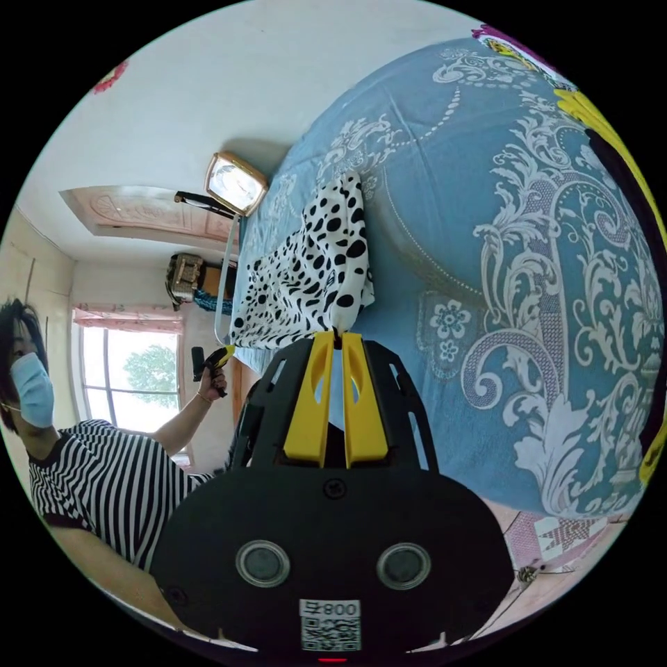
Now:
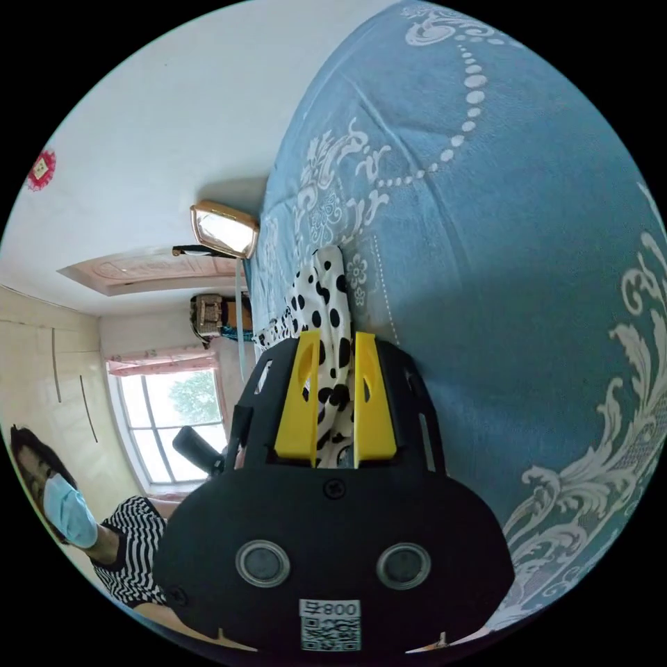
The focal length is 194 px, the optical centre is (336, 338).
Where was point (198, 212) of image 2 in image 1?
[219, 160]
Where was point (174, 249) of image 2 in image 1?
[177, 195]
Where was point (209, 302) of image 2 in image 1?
[189, 262]
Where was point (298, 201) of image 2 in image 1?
[325, 157]
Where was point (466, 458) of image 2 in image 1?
[438, 241]
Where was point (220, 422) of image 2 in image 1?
[176, 393]
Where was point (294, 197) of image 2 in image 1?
[322, 155]
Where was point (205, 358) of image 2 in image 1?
[171, 322]
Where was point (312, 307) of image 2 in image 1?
[333, 204]
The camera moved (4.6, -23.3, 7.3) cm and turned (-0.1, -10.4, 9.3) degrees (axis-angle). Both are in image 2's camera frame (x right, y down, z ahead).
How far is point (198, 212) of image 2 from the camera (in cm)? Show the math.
Same point in image 1: (219, 160)
Lens distortion: too large to triangulate
Depth by eye ≈ 73.9 cm
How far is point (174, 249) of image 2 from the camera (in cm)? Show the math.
Same point in image 1: (177, 195)
Lens distortion: too large to triangulate
Depth by eye ≈ 113.4 cm
